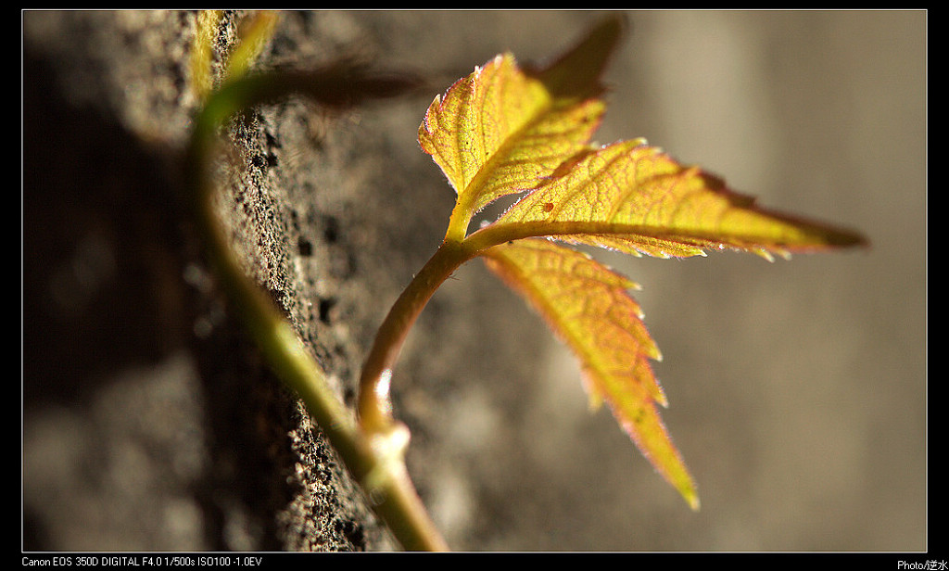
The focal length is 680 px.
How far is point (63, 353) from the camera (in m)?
0.08
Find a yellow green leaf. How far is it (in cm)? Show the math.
Location: (657, 210)
Edge pixels: (517, 202), (862, 239)
Size in pixels = sqrt((862 - 517)**2 + (239 - 202)**2) = 347 px
Real size ~ 3.4 cm
Depth = focal length * real size / size in pixels = 680 * 3.4 / 347 = 6.7 cm
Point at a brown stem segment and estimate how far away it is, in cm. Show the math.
Location: (398, 335)
Edge pixels: (360, 424), (447, 242)
Size in pixels = sqrt((447 - 360)**2 + (424 - 242)**2) = 202 px
Real size ~ 2.1 cm
Depth = focal length * real size / size in pixels = 680 * 2.1 / 202 = 7.1 cm
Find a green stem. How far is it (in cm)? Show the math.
Location: (284, 341)
Edge pixels: (205, 107), (406, 546)
Size in pixels = sqrt((406 - 205)**2 + (546 - 107)**2) = 483 px
Real size ~ 5.0 cm
Depth = focal length * real size / size in pixels = 680 * 5.0 / 483 = 7.0 cm
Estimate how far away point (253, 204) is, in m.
0.08
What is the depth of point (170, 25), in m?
0.08
